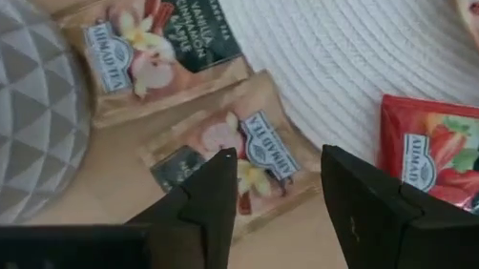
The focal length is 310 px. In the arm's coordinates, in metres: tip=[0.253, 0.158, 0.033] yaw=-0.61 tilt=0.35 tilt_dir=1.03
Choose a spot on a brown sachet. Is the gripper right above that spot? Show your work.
Brown sachet: at (262, 172)
Spot straight below the gripper: (272, 143)
Gap right in the image ≈ -0.005 m
Gap up in the image ≈ -0.014 m
Image right, in the arm's axes = (cos(yaw), sin(yaw)) = (cos(-0.61), sin(-0.61)) = (0.820, -0.573)
Image up, in the arm's axes = (-sin(yaw), cos(yaw)) = (0.573, 0.820)
Move = gap right · image right + gap up · image up = -0.005 · (0.820, -0.573) + (-0.014) · (0.573, 0.820) = (-0.012, -0.009) m
Target = tip + move = (0.253, 0.158) + (-0.012, -0.009) = (0.241, 0.149) m
Length of the move = √((-0.012)² + (-0.009)²) = 0.015 m
Lined up (within 0.02 m)? 0.015 < 0.02, so yes
